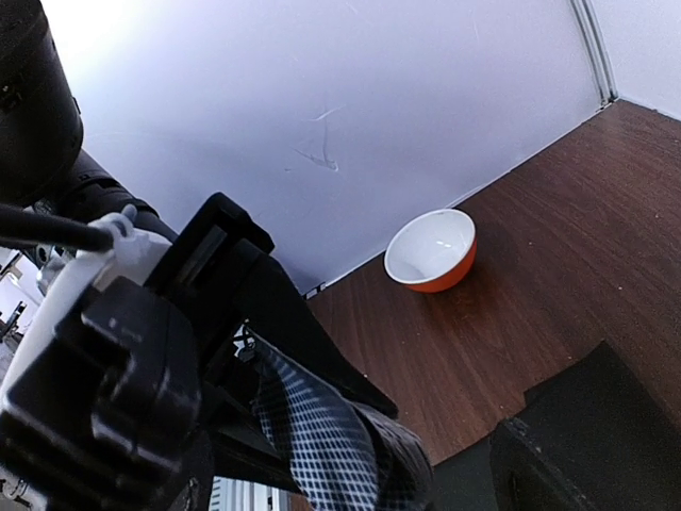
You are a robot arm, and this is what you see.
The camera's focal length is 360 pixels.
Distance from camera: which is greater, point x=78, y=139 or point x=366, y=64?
point x=366, y=64

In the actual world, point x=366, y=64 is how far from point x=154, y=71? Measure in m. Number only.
0.311

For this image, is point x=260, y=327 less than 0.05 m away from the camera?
No.

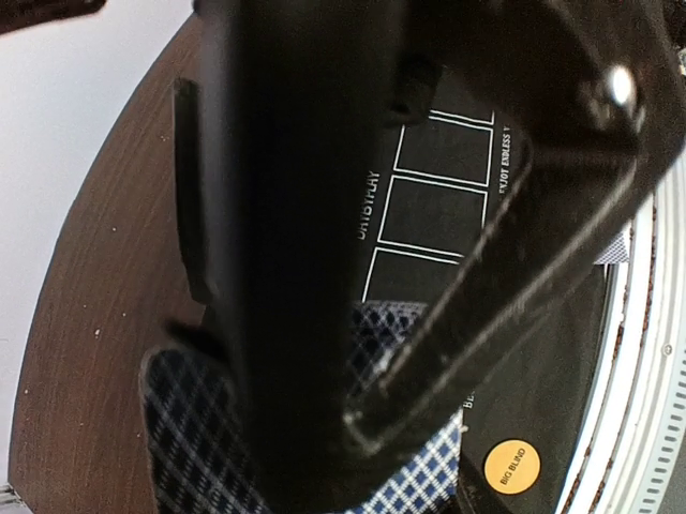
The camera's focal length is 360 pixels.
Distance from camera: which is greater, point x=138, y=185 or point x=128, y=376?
point x=138, y=185

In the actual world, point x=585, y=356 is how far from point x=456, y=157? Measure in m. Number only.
0.230

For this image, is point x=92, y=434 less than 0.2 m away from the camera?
No.

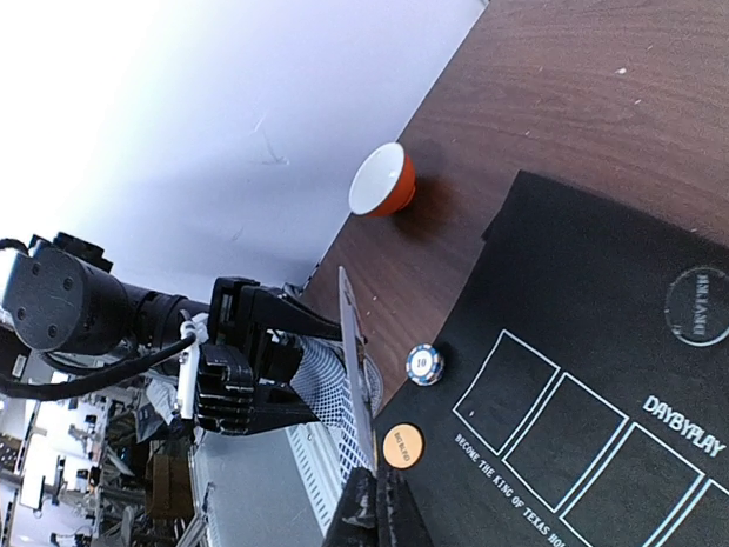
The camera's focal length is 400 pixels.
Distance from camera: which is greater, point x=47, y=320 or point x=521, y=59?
point x=521, y=59

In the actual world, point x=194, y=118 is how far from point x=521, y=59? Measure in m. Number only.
0.526

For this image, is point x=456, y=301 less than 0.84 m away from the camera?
Yes.

